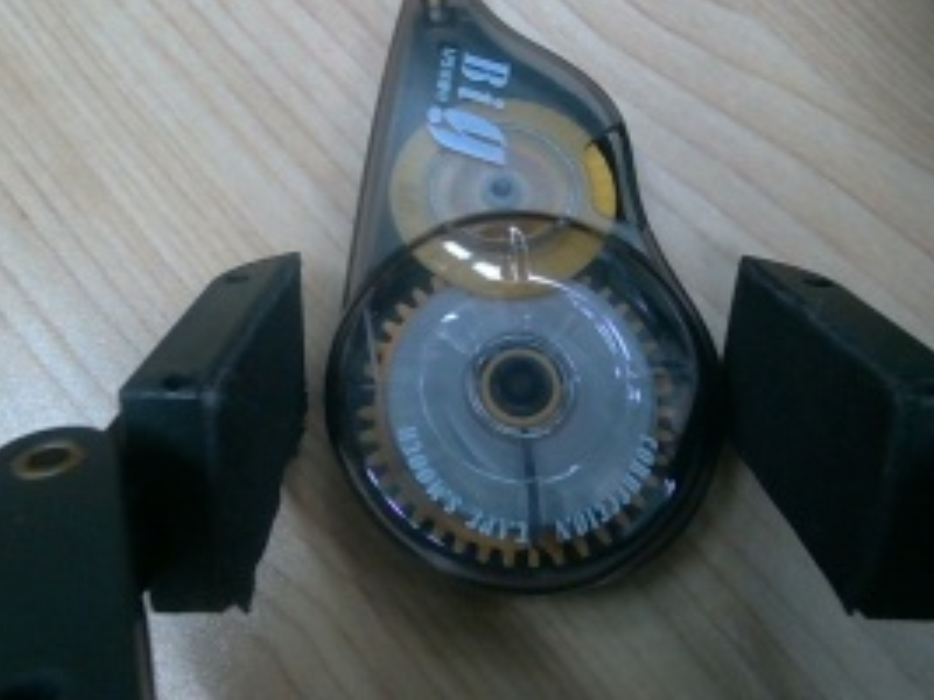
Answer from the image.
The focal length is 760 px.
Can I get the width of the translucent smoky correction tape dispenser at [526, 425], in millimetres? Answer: Somewhere near 40 mm.
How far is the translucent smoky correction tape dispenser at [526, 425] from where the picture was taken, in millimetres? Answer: Somewhere near 82 mm.
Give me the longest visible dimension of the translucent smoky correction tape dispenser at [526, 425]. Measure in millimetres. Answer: About 63 mm.
